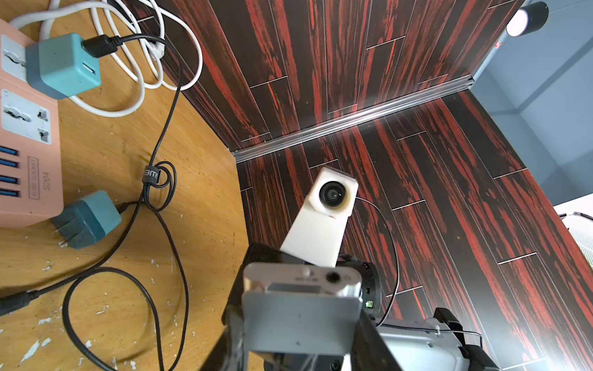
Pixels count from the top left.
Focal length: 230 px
Prompt: Based on this photo, what's the distance between the plastic cube charger seen at 62,65 and the spot at 327,69, in cm? A rough figure will do. Say it as you would aloud.
Response: Fifty-nine centimetres

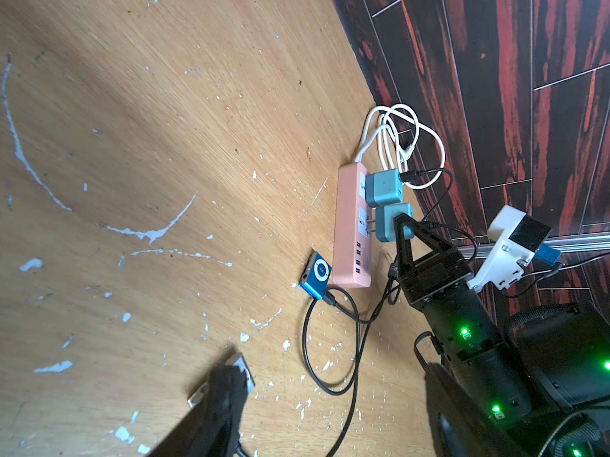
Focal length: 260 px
Prompt: Based on this photo, what's the distance between the spot at 79,122 and the pink power strip seen at 350,237, in cm? A rough figure will do. Say it as you would aloud.
Response: Twenty-five centimetres

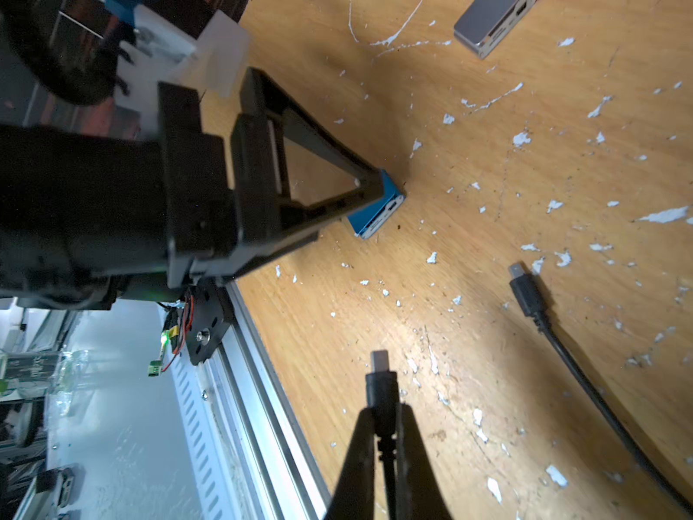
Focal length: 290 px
Prompt: Based on this photo, what's the distance between the spot at 46,380 and the spot at 264,446, in cm? A rough figure will do. Say it as you would aloud.
Response: Seventy centimetres

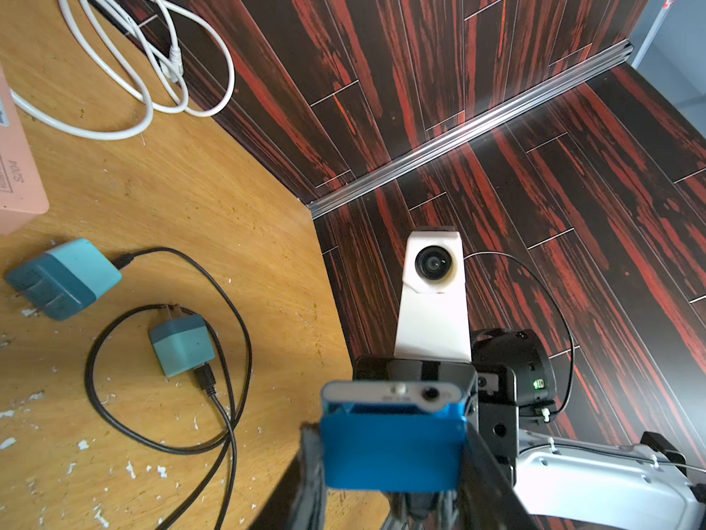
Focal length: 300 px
Prompt: Based on this photo, what's the distance between the spot at 669,342 and the spot at 213,282, in cm? A rough figure will do. Say it as you would aloud.
Response: Eighty-two centimetres

